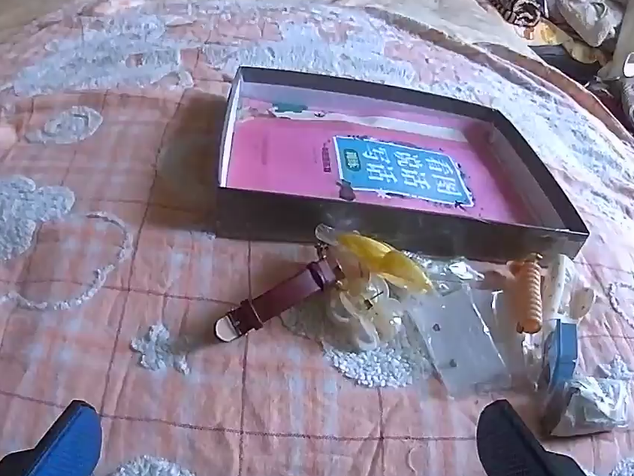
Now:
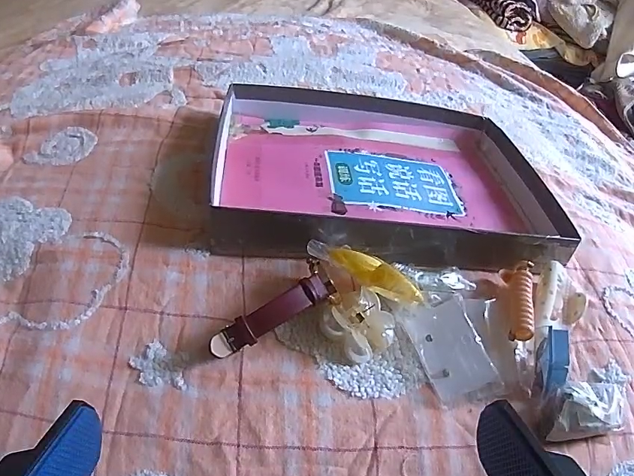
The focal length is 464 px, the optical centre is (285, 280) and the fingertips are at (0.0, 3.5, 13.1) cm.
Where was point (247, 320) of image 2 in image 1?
[254, 304]
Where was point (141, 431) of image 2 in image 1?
[142, 416]
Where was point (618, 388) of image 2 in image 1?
[624, 384]
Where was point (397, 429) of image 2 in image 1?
[403, 419]
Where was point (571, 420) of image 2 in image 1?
[577, 415]
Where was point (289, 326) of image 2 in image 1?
[295, 311]
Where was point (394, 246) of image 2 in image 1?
[402, 233]
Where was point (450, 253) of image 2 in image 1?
[458, 242]
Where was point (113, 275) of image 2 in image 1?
[116, 255]
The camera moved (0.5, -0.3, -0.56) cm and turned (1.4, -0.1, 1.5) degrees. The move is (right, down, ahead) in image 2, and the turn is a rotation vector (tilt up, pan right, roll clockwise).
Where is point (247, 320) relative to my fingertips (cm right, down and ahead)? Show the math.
In image 1: (254, 304)
Lens distortion: small
With the camera's turn undone = (254, 304) rotated by (-1.4, 0.1, -1.5) degrees = (256, 316)
Parallax in x = 256 - 247 = 9 px, too small to triangulate
Depth by eye ≈ 26.0 cm
Right of the camera = (x - centre x) · depth / focal length = (247 - 285) · 26.0 / 464 = -2.1 cm
Down from the camera = (y - centre y) · depth / focal length = (320 - 280) · 26.0 / 464 = 2.2 cm
Offset = (right, down, depth) - fingertips = (-2.1, 2.2, 26.0) - (0.0, 3.5, 13.1) = (-2.1, -1.3, 12.9) cm
If I closed now, would that point be between the fingertips? no
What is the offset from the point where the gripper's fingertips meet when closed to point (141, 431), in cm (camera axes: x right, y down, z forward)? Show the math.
In image 1: (142, 416)
Lens distortion: too large to triangulate
Depth by eye ≈ 23.4 cm
Right of the camera ≈ -7.8 cm
Down from the camera ≈ 8.2 cm
Offset = (right, down, depth) - fingertips = (-7.8, 8.2, 23.4) - (0.0, 3.5, 13.1) = (-7.8, 4.7, 10.3) cm
If I closed now, would that point be between the fingertips? no
